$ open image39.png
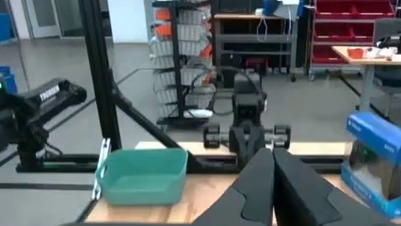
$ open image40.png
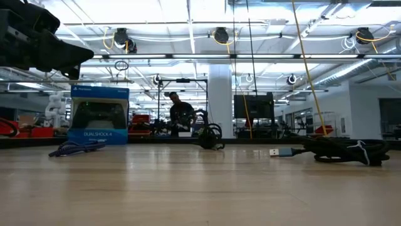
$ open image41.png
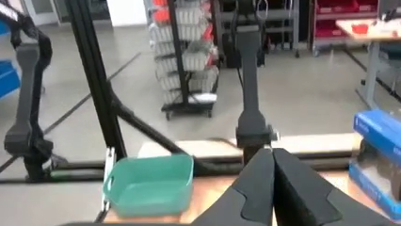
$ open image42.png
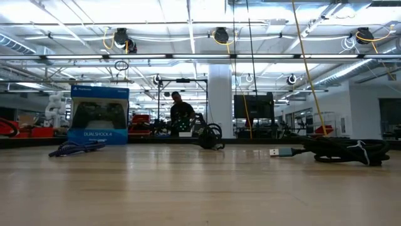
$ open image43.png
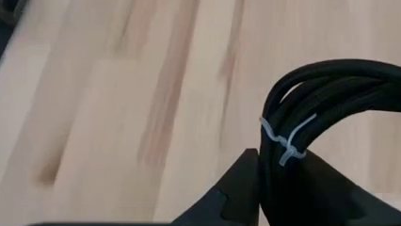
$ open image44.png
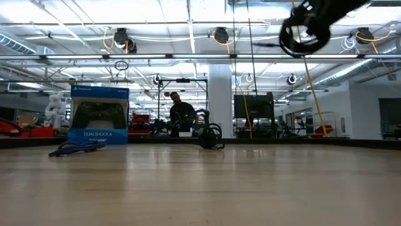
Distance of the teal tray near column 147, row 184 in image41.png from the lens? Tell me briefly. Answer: It's roughly 0.80m from the lens.
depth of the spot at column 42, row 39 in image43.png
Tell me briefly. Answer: That's 0.32m.
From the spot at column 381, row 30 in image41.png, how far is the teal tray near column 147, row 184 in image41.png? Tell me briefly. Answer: Straight line: 2.15m.
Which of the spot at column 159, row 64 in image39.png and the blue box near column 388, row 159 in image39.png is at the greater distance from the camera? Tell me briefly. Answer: The spot at column 159, row 64 in image39.png lies farther out.
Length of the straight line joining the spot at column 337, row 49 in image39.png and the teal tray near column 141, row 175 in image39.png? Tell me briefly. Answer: Around 2.24m.
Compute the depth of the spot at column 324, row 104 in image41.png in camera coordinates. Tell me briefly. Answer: It's about 2.63m away.
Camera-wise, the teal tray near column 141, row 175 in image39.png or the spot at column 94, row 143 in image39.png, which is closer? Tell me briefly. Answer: The teal tray near column 141, row 175 in image39.png is in front.
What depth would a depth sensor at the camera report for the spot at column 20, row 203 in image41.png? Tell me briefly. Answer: Looks like 2.07m.
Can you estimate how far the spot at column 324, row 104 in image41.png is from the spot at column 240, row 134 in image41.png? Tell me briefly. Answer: Straight line: 2.14m.
